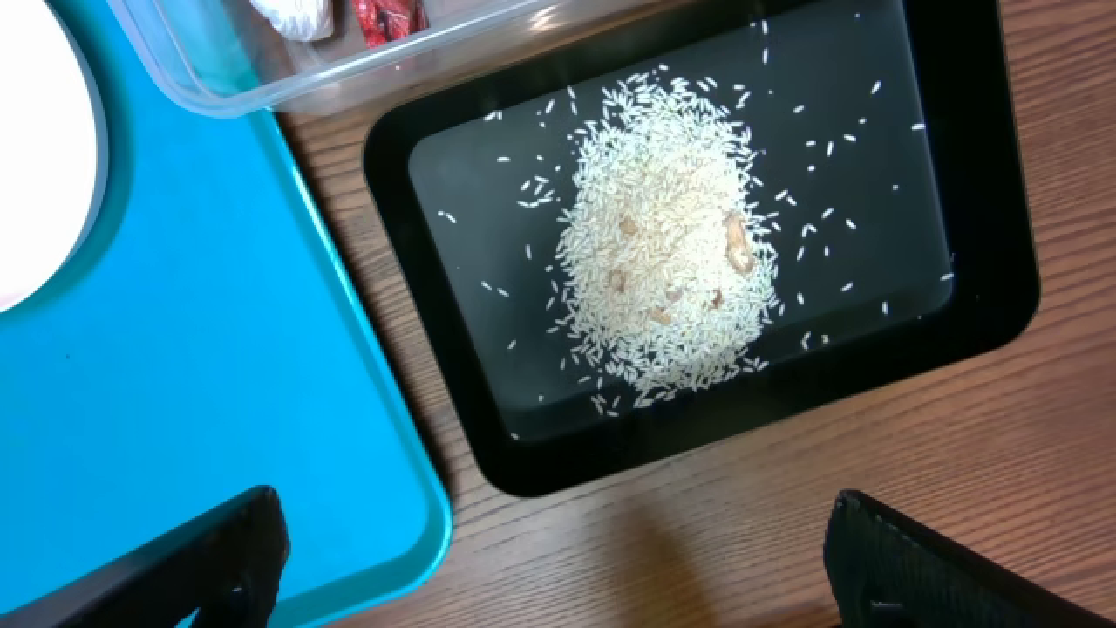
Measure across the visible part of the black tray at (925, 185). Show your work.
Physical span ≈ 28.1 cm
Edge pixels: (420, 314), (1012, 119)
Apparent span = √((1012 - 420)² + (314 - 119)²) = 623 px
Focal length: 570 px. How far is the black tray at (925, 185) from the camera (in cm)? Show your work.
Depth = focal length · physical span / apparent span = 570 · 28.1 / 623 = 25.7 cm
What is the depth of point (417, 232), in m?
0.276
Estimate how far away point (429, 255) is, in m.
0.279
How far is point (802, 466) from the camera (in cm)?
30.9
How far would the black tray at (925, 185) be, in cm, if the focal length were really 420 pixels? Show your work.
Depth = focal length · physical span / apparent span = 420 · 28.1 / 623 = 18.9 cm
